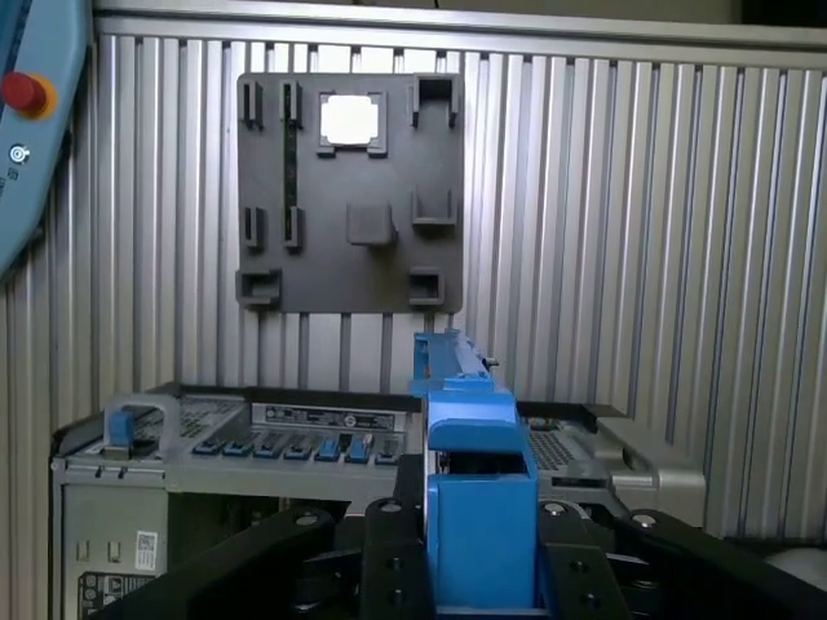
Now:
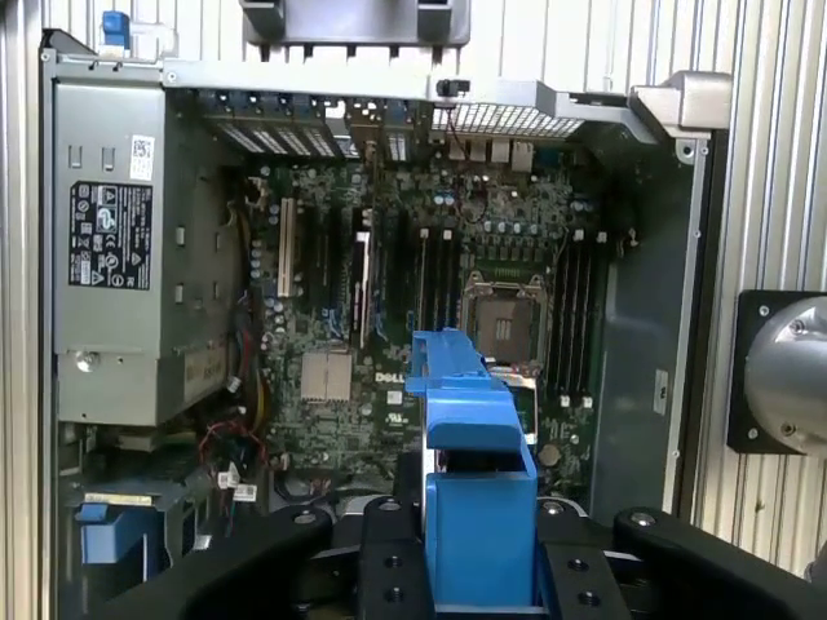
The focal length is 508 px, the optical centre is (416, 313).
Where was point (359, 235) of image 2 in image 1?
hidden
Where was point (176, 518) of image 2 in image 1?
out of view
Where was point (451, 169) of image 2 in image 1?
hidden
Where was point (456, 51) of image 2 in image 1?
[448, 317]
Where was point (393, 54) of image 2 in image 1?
[386, 321]
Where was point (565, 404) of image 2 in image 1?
out of view
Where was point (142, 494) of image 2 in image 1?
out of view
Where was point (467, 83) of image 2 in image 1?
hidden
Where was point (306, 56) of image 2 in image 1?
[302, 322]
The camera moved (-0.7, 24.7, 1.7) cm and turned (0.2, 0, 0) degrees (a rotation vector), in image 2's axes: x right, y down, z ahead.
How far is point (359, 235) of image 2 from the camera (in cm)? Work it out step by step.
Match in image 1: hidden, so can't triangulate
Depth ≈ 38.9 cm
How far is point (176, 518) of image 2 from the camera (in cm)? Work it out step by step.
Match in image 1: out of view, so can't triangulate
Depth ≈ 34.8 cm
